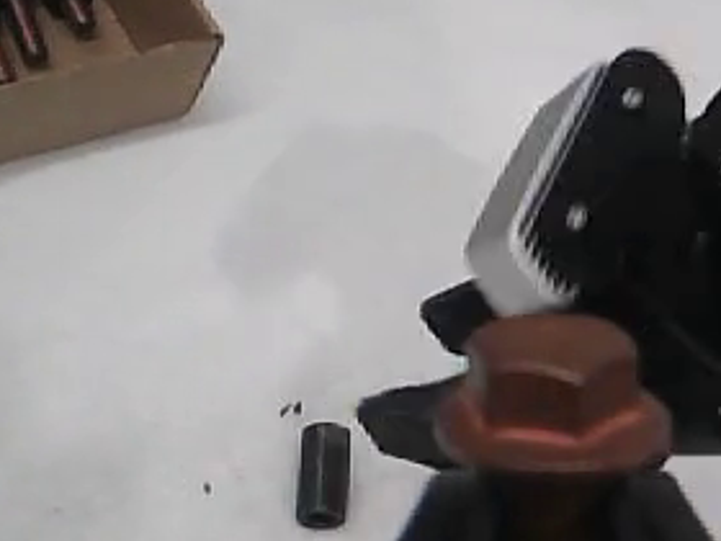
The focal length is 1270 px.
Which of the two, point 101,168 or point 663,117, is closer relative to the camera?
point 663,117

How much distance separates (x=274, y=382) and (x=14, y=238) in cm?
10.5

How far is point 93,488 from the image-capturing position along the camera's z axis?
1.443ft

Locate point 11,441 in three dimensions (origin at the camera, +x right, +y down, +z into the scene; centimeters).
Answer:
(-11.2, 5.5, 43.8)

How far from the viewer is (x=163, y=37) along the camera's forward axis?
51.5cm

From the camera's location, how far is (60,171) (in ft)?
1.627

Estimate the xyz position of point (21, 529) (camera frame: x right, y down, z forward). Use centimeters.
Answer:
(-10.5, 8.1, 42.5)

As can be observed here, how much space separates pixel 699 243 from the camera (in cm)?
27.3

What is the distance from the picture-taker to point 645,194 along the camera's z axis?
0.883 ft

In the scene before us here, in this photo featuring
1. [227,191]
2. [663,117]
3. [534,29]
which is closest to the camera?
[663,117]

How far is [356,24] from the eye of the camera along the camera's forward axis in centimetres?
59.4

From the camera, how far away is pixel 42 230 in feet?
1.576

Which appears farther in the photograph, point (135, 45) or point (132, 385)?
point (135, 45)

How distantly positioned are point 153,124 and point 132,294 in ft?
0.258

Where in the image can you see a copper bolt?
(552, 398)

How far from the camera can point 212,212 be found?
512mm

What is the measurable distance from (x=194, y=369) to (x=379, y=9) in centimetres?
21.7

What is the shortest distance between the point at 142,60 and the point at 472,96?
18.0 cm
